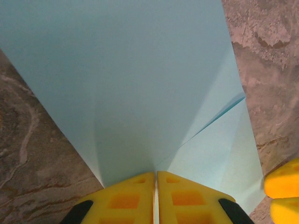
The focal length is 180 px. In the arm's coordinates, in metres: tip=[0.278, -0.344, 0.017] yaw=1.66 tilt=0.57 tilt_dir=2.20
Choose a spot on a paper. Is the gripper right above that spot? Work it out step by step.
Paper: at (140, 84)
Going straight down, the gripper lands at: (153, 179)
Error right in the picture ≈ -0.007 m
Error up in the picture ≈ 0.048 m
Picture right, in the arm's axes = (cos(yaw), sin(yaw)) = (cos(1.66), sin(1.66)) = (-0.089, 0.996)
Picture up, in the arm's axes = (-sin(yaw), cos(yaw)) = (-0.996, -0.089)
Move = error right · picture right + error up · picture up = -0.007 · (-0.089, 0.996) + 0.048 · (-0.996, -0.089) = (-0.047, -0.011) m
Goal = tip + move = (0.278, -0.344) + (-0.047, -0.011) = (0.231, -0.355) m
Length of the move = √((-0.047)² + (-0.011)²) = 0.048 m
Lined up (within 0.02 m)? 0.048 ≥ 0.02, so no
